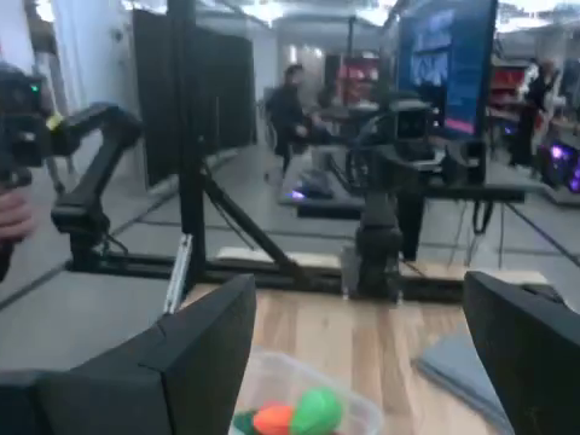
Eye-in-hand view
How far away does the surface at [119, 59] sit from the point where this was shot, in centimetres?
Around 423.0 cm
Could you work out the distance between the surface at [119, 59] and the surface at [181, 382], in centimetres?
Around 481.5 cm
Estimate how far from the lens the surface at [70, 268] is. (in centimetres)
Around 85.2 cm
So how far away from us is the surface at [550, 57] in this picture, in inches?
Around 172.3 in
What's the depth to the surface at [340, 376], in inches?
Around 22.5 in
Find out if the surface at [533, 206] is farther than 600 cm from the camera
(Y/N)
N
